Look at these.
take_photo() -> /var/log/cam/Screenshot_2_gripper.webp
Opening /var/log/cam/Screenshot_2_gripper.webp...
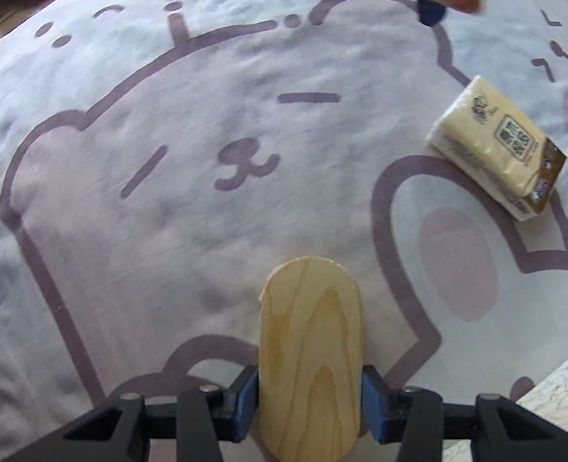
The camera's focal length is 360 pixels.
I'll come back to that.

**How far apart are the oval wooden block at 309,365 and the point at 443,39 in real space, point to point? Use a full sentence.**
In the real scene, the oval wooden block at 309,365 and the point at 443,39 are separated by 22.8 cm, point to point.

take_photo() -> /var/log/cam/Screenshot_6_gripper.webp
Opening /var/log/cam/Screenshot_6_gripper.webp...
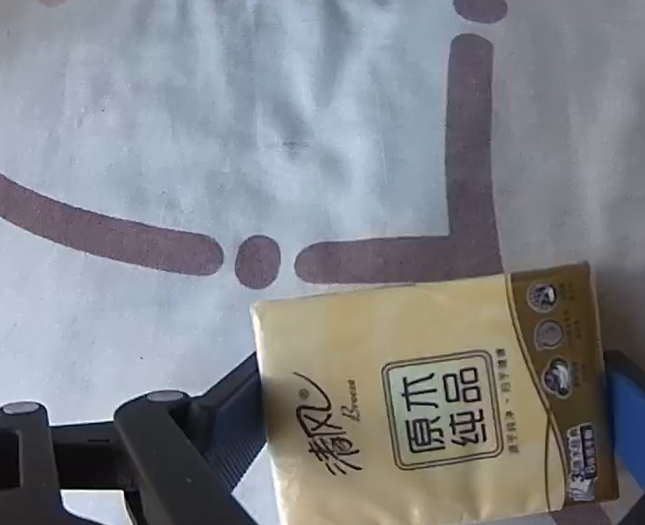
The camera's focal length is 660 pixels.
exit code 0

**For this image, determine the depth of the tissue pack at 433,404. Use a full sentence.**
Seen from the camera, the tissue pack at 433,404 lies at a depth of 12.6 cm.

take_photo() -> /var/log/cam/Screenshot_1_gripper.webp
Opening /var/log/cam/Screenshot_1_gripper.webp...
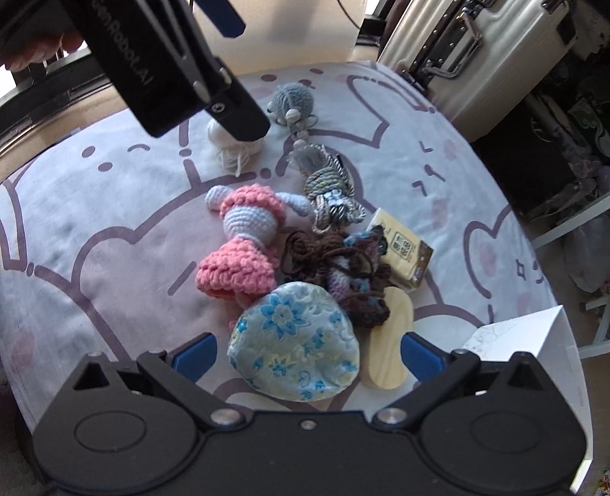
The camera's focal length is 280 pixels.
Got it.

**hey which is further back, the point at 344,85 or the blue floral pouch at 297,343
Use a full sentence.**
Comparing how far the point at 344,85 and the blue floral pouch at 297,343 are from the camera, the farther is the point at 344,85.

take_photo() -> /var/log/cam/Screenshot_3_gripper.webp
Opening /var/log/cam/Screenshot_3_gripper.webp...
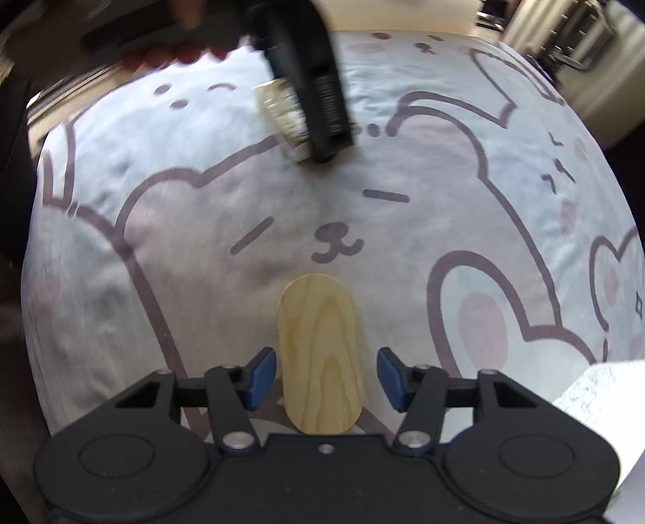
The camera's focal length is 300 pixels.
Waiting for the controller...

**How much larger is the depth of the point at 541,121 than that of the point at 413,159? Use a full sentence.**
The difference in camera distance, the point at 541,121 minus the point at 413,159, is 4.3 cm.

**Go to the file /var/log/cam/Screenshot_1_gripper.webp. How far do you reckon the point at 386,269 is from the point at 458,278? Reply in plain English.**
Straight-line distance, the point at 386,269 to the point at 458,278: 13.6 cm.

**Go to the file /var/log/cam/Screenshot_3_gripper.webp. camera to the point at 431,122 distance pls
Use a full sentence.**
The point at 431,122 appears at a camera distance of 25.8 cm.

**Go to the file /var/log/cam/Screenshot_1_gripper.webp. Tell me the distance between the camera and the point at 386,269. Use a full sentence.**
Measured from the camera, the point at 386,269 is 22.8 cm away.

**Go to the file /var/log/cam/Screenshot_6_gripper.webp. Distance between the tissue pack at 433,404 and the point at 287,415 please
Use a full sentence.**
distance from the tissue pack at 433,404 to the point at 287,415 is roughly 2.9 cm

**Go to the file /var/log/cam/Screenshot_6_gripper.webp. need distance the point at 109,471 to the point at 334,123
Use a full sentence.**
The segment joining the point at 109,471 and the point at 334,123 has a length of 10.8 cm.

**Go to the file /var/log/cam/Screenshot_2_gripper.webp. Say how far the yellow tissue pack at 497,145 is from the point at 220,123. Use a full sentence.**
Measured in 3D, the distance from the yellow tissue pack at 497,145 to the point at 220,123 is 14.9 cm.

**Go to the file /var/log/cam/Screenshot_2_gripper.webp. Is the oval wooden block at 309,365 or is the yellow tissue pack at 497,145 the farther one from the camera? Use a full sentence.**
Of the oval wooden block at 309,365 and the yellow tissue pack at 497,145, the more distant from the viewpoint is the yellow tissue pack.

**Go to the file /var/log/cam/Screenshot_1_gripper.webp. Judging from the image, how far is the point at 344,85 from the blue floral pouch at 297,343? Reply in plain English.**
Straight-line distance, the point at 344,85 to the blue floral pouch at 297,343: 39.2 cm.

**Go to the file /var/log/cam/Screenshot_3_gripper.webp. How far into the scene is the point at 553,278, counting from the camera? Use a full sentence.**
The point at 553,278 appears at a camera distance of 23.1 cm.

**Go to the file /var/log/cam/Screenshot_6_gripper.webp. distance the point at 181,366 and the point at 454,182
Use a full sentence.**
As the crow flies, the point at 181,366 to the point at 454,182 is 8.5 cm.

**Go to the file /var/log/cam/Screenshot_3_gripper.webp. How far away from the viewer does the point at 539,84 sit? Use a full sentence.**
The camera sees the point at 539,84 at a depth of 30.6 cm.

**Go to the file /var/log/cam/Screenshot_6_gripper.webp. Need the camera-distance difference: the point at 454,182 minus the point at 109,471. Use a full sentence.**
The difference in camera distance, the point at 454,182 minus the point at 109,471, is 6.5 cm.

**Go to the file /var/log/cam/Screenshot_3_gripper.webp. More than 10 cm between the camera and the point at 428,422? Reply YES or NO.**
NO.

